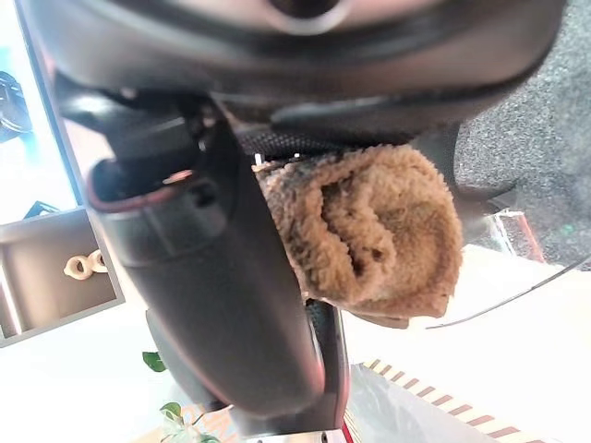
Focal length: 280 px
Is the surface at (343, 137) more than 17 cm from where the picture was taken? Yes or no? no
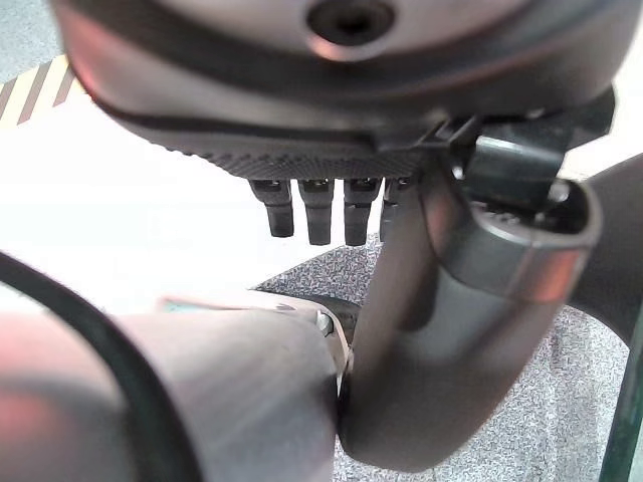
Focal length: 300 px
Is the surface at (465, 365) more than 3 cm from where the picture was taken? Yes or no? yes
